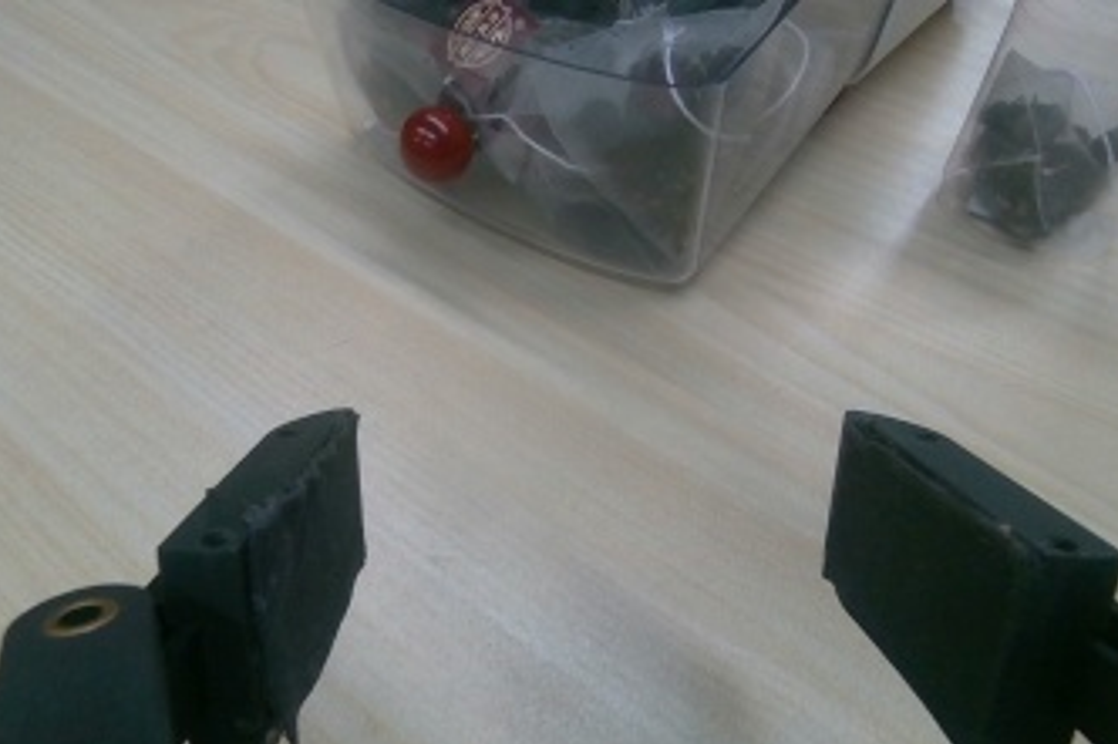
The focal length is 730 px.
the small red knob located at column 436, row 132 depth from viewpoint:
6.5 inches.
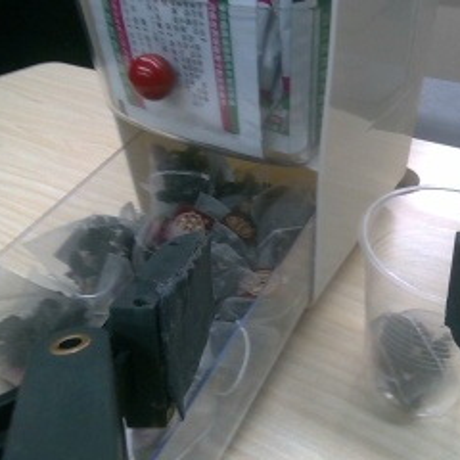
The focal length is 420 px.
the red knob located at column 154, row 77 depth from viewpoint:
6.1 inches.
